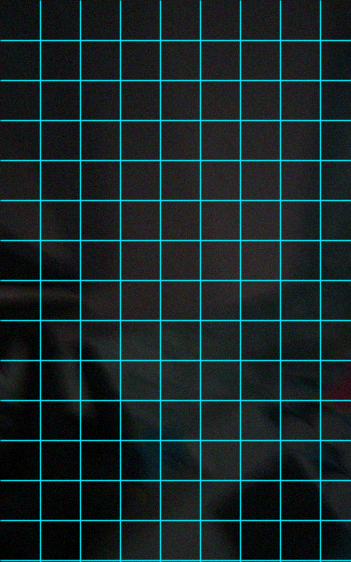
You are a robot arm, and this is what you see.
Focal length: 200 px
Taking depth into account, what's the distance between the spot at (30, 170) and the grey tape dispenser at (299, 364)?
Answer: 33.2 centimeters.
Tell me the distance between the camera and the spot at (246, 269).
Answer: 10.3 centimeters.
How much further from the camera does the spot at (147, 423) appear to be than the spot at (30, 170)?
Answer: 41.8 centimeters.
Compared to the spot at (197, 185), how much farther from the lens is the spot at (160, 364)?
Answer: 22.8 centimeters.
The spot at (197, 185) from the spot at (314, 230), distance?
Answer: 14.2 centimeters.
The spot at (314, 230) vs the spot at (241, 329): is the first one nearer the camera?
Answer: Yes.
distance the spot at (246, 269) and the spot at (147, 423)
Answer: 51.8 centimeters.
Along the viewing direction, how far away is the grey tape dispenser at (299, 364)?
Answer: 28.7 centimeters.
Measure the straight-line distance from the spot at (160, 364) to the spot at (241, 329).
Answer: 12.6 centimeters.
